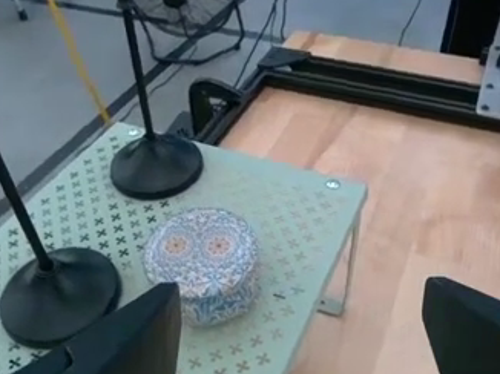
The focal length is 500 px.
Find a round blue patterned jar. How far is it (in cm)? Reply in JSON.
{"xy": [203, 249], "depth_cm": 26.8}
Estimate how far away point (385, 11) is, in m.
2.827
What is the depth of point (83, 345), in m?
0.075
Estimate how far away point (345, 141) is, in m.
0.607
